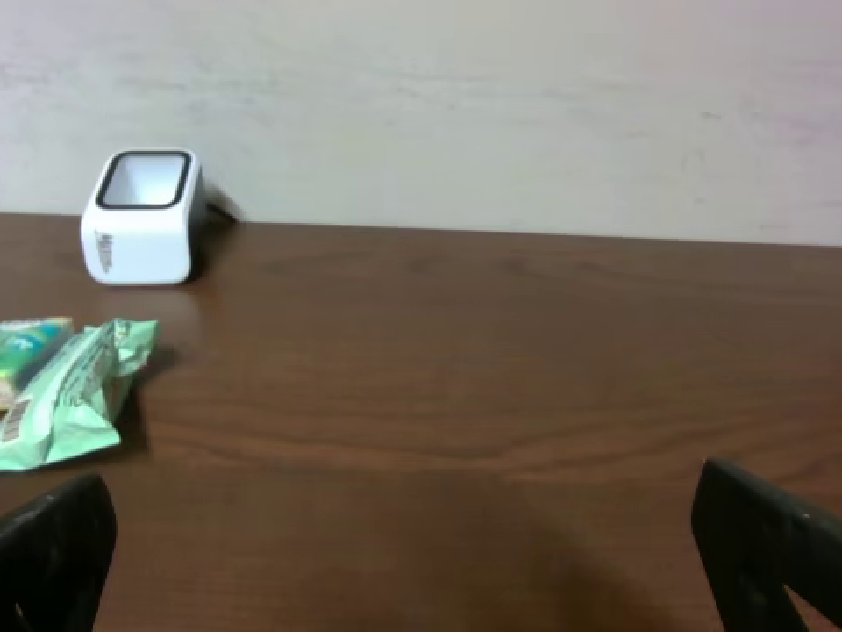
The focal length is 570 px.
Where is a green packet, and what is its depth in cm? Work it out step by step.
Position in the image: (57, 423)
Edge pixels: (27, 469), (149, 322)
Size in the image = sqrt((149 - 27)^2 + (469 - 322)^2) = 191 px
Actual size ≈ 10.5 cm
Depth = focal length * actual size / size in the image = 570 * 10.5 / 191 = 31.3 cm
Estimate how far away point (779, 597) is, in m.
0.081
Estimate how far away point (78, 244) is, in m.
0.549
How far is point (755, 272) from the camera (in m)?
0.531
